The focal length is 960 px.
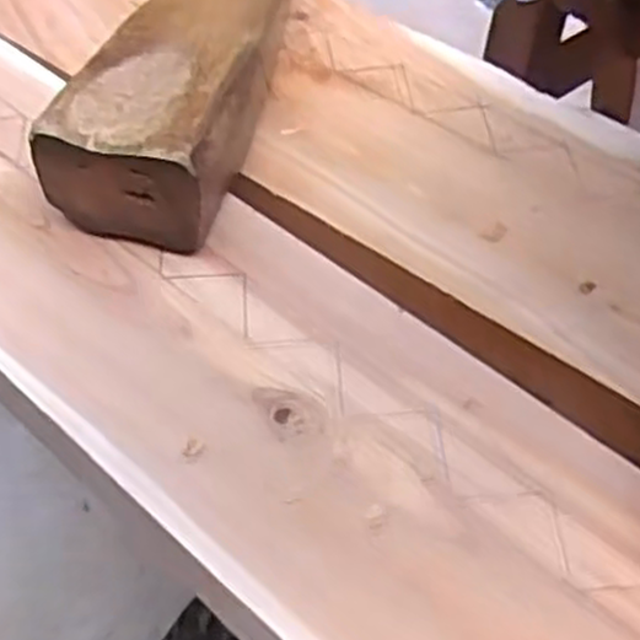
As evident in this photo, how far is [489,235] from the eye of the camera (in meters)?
0.368

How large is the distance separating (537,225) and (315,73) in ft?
0.421

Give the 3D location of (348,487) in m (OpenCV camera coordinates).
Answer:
(0.009, 0.053, 0.304)

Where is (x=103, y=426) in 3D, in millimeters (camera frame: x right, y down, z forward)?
(-71, 35, 318)

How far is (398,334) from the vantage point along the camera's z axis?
1.108ft

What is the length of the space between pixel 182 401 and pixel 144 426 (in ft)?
0.050

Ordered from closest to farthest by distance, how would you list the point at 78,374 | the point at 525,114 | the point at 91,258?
the point at 78,374
the point at 91,258
the point at 525,114

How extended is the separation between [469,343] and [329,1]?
0.644ft

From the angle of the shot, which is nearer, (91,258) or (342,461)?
(342,461)

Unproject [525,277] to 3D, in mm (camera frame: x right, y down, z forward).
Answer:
(77, -16, 356)

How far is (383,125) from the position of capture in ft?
1.330

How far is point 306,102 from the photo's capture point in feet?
1.370

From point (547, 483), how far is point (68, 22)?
31.2cm

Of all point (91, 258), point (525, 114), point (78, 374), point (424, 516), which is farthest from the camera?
point (525, 114)

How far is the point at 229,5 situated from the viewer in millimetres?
386

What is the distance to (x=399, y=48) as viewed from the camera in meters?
0.430

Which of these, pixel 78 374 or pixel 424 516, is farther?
pixel 78 374

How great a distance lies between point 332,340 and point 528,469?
80 mm

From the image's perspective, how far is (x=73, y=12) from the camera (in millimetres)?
459

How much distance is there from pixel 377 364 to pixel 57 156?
5.32 inches

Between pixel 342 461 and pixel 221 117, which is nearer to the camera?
pixel 342 461

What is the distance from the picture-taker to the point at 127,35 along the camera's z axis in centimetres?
37.2

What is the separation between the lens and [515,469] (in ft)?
0.999
